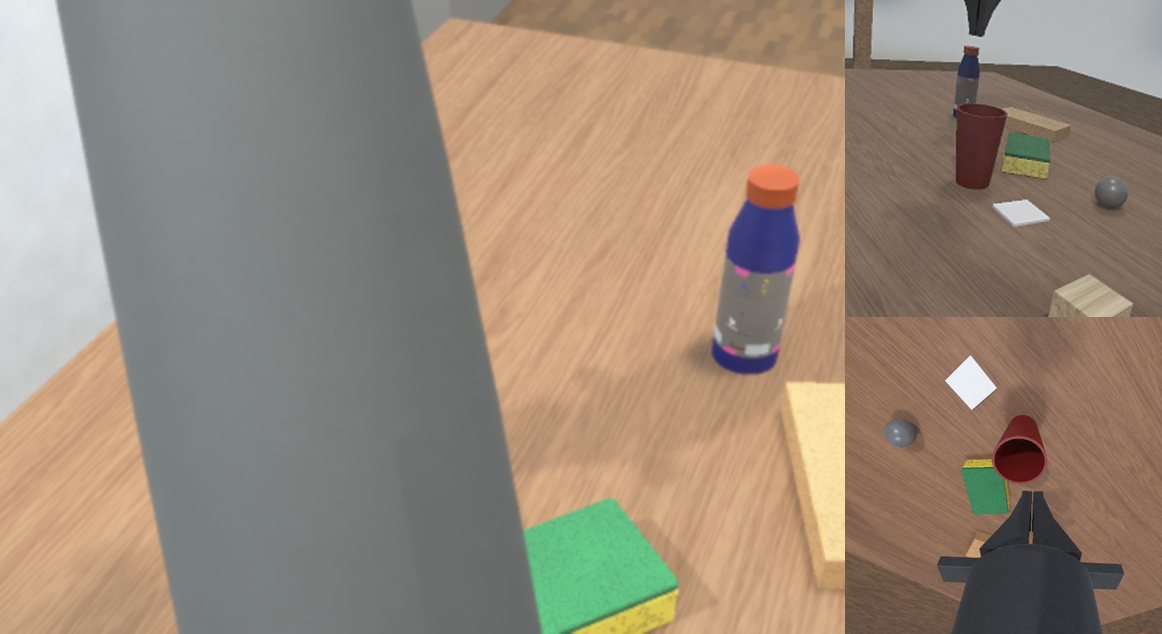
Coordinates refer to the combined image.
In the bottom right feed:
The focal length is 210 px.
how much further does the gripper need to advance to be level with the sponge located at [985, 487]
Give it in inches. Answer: 6.3 in.
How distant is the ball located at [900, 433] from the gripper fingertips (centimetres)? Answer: 24.5 cm.
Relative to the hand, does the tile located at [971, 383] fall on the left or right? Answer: Left.
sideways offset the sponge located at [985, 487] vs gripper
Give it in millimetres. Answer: 83 mm left.
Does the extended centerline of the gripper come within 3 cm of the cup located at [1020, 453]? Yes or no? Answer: No.
